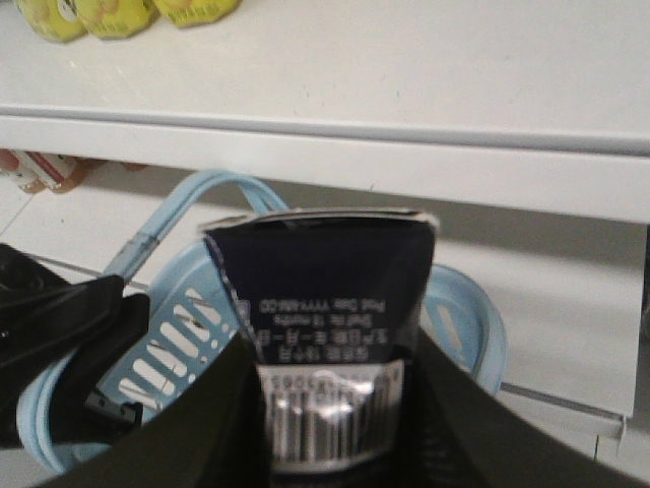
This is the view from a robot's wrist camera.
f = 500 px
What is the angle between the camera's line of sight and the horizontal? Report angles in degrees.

51 degrees

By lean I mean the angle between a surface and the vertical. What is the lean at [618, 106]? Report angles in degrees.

90 degrees

